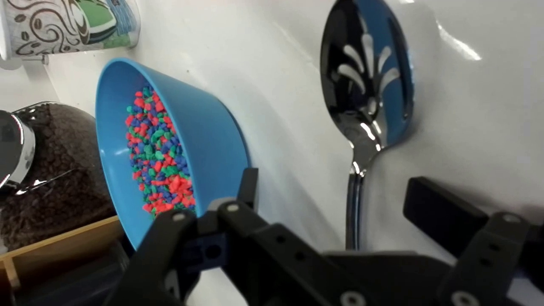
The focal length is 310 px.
- I wonder if point (435, 190) is further away from the camera than the bowl at (212, 131).
- Nope
- With point (149, 88) as zero, what's the depth of point (63, 56)? Answer in a sentence.
- My estimate is 0.326 meters.
- Estimate how far from the lens point (502, 59) is. Answer in a sentence.
- It's roughly 0.118 meters from the lens.
- Find the depth of point (152, 260). Answer in a sentence.
- The depth is 0.089 meters.
- Camera distance of point (331, 272)? Tell me briefly.
- Depth: 0.077 meters.
- Now find how far the bowl at (212, 131) is from point (331, 272). Tell me briefly.
- Around 0.147 meters.
- What distance separates point (149, 88) from point (152, 260)? Tell me briefly.
- About 0.198 meters.
- Could you estimate how far point (470, 259) is from the camera? Answer in a sentence.
- That's 0.086 meters.
